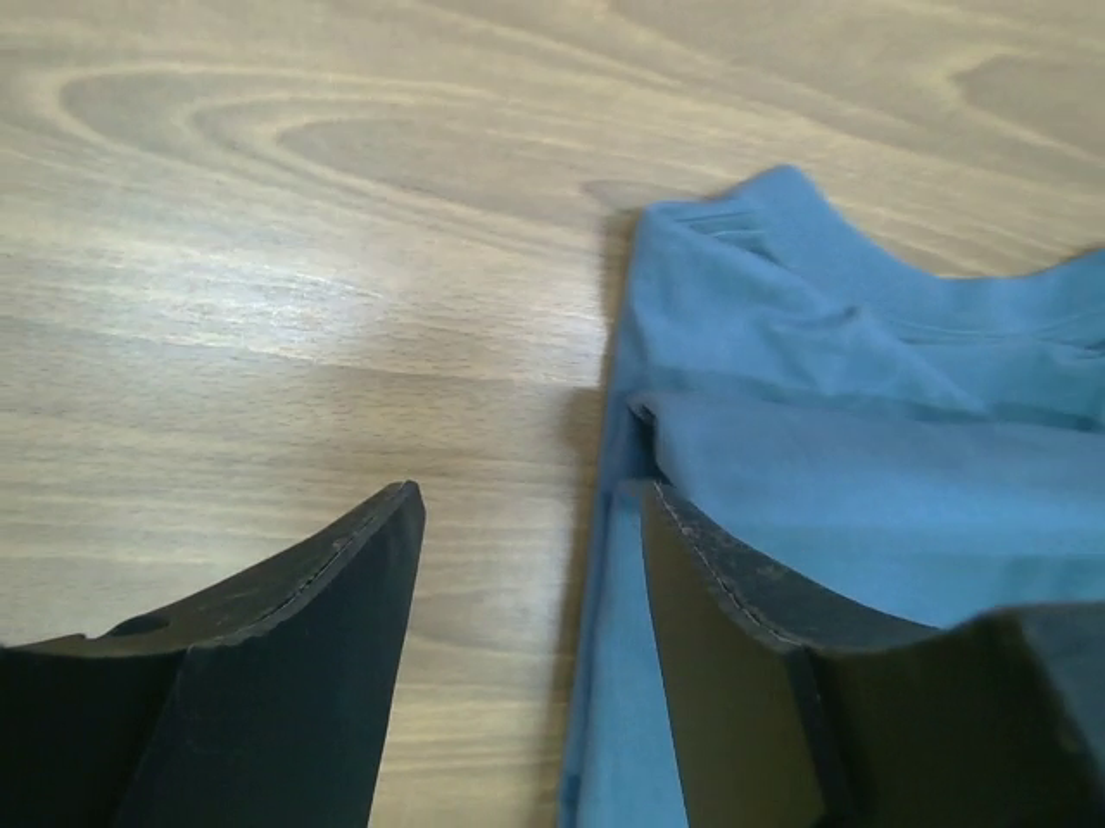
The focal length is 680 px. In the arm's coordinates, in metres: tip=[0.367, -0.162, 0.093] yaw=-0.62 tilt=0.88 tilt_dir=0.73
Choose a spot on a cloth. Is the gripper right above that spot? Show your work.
Cloth: pixel (888, 423)
Going straight down, the gripper lands at: (480, 463)
Gap right in the image ≈ 0.145 m
Gap up in the image ≈ 0.012 m
Image right, in the arm's axes = (cos(yaw), sin(yaw)) = (cos(-0.62), sin(-0.62)) = (0.814, -0.581)
Image up, in the arm's axes = (-sin(yaw), cos(yaw)) = (0.581, 0.814)
Move = gap right × image right + gap up × image up = 0.145 × (0.814, -0.581) + 0.012 × (0.581, 0.814) = (0.125, -0.074) m
New position = tip + move = (0.367, -0.162) + (0.125, -0.074) = (0.492, -0.236) m
Length of the move = √(0.125² + (-0.074)²) = 0.145 m
Lined up (within 0.02 m)? 0.145 ≥ 0.02, so no
